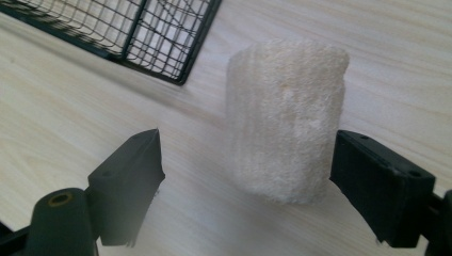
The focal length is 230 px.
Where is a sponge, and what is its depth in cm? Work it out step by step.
Position in the image: (285, 118)
Edges: (270, 198), (291, 41)
Apparent size = √((291 - 270)² + (198 - 41)²) = 158 px
Actual size ≈ 7.5 cm
Depth = focal length · actual size / apparent size = 230 · 7.5 / 158 = 10.9 cm
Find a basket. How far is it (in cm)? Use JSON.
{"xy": [161, 32], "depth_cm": 18.7}
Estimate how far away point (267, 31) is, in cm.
16.9
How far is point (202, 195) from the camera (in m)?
0.181
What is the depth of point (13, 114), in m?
0.226
